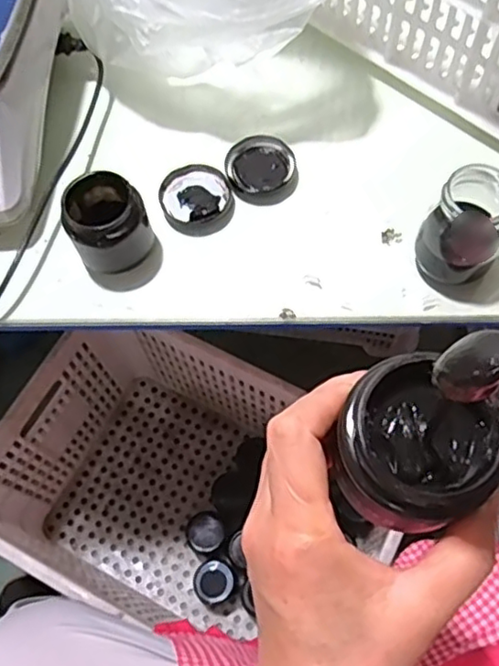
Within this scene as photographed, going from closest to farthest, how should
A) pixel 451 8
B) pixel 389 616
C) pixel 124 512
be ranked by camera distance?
1. pixel 389 616
2. pixel 451 8
3. pixel 124 512

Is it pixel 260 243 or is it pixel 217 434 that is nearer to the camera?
pixel 260 243

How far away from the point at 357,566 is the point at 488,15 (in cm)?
47.7

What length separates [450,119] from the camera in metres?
0.601

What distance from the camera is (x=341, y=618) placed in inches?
8.95

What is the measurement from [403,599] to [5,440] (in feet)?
2.401

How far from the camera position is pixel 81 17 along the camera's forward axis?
0.586 m

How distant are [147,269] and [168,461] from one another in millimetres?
604

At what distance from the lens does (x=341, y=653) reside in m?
0.227

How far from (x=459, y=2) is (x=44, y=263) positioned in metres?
0.423

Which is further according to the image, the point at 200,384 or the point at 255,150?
the point at 200,384

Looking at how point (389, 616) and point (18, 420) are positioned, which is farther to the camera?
point (18, 420)

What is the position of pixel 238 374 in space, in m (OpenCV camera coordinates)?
(-0.015, 0.058, 0.880)

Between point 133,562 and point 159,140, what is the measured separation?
2.315 feet

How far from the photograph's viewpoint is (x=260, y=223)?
573mm

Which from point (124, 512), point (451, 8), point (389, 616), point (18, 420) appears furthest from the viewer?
point (124, 512)

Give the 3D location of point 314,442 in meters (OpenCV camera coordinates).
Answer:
(0.025, 0.041, 0.235)

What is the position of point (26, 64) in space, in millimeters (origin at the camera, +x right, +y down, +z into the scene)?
(-194, -233, 557)

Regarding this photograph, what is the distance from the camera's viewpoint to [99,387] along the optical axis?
1040mm

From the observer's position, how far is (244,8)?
49.8cm

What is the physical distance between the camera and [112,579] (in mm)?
1016

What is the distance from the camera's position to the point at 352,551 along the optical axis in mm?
232

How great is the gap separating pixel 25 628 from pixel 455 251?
490 mm
